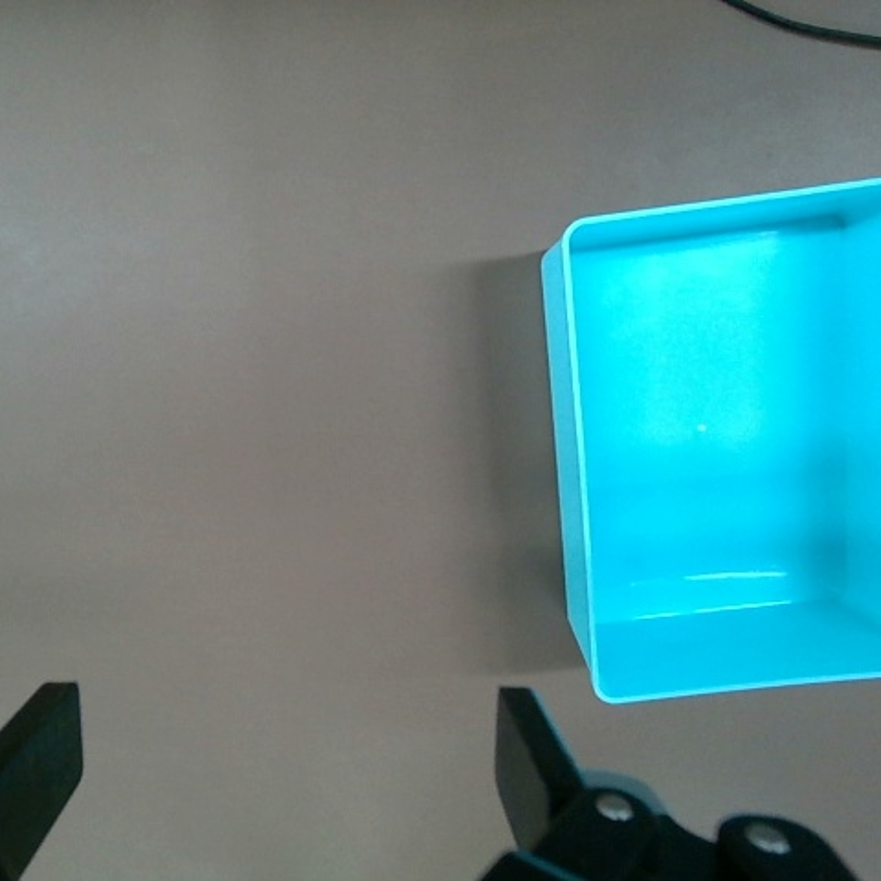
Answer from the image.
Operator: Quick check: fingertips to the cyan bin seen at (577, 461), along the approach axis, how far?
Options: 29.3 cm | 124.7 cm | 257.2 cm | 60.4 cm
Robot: 29.3 cm
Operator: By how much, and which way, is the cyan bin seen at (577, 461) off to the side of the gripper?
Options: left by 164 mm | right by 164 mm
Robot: right by 164 mm
